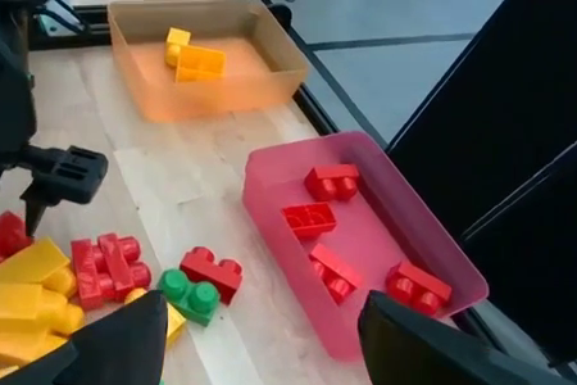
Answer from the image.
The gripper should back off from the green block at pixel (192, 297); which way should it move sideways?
right
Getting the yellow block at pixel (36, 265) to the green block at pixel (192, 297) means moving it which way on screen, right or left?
right
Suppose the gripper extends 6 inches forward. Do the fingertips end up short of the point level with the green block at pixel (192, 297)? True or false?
true
